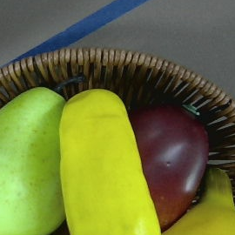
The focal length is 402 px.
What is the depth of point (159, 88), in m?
0.213
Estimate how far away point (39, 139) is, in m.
0.187
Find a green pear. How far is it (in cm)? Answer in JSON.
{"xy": [1, 174], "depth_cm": 18.3}
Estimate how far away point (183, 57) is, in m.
0.240
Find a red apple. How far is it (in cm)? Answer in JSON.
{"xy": [174, 156], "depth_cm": 19.4}
